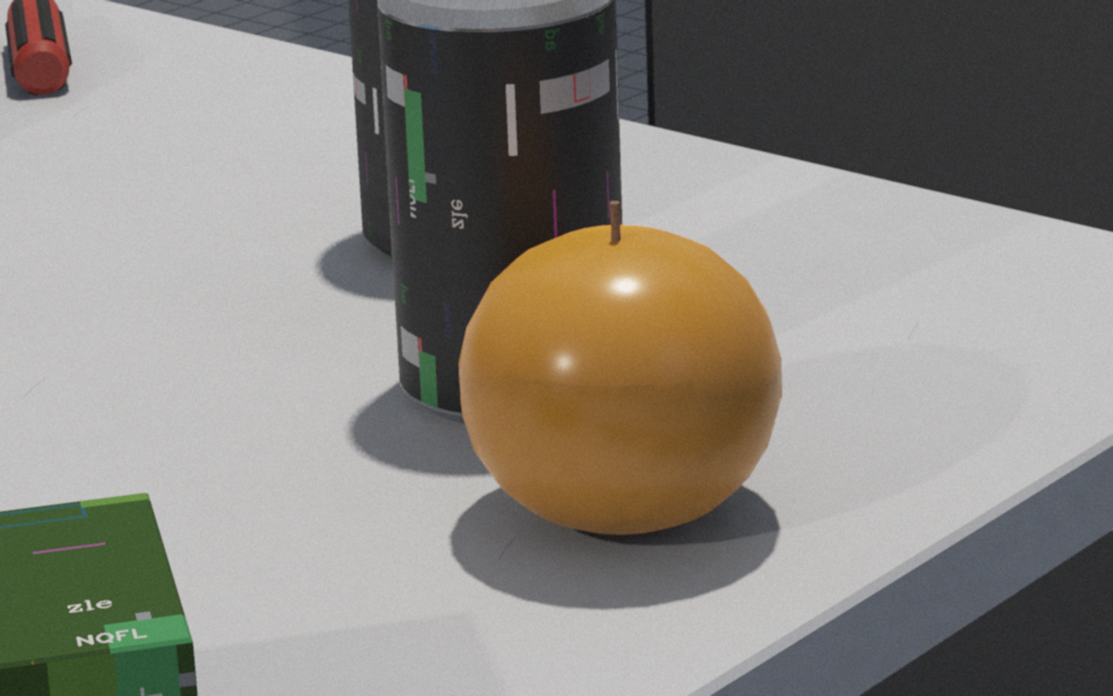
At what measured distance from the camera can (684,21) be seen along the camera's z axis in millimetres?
2444

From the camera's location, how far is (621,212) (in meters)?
0.947

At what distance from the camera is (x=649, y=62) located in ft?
10.042

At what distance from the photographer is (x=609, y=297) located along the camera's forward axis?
2.751 feet

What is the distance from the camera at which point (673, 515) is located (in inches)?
33.63

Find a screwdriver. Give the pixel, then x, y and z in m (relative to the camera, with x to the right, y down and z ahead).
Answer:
(37, 45), at (-0.191, -0.112, 1.236)

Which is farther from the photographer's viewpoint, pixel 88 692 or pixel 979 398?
pixel 979 398

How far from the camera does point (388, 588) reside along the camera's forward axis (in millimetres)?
853

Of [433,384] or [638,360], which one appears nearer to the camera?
[638,360]

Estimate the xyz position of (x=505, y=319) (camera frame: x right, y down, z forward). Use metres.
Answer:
(-0.013, -0.007, 0.849)

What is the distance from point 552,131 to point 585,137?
0.012 meters

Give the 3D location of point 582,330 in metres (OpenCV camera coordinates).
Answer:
(0.006, -0.004, 0.835)

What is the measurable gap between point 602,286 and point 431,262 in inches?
3.94

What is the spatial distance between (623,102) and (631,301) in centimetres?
316.5

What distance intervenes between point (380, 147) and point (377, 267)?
4.1cm

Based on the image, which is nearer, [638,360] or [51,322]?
[638,360]

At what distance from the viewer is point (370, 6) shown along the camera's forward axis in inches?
40.66

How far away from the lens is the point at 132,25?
1327mm
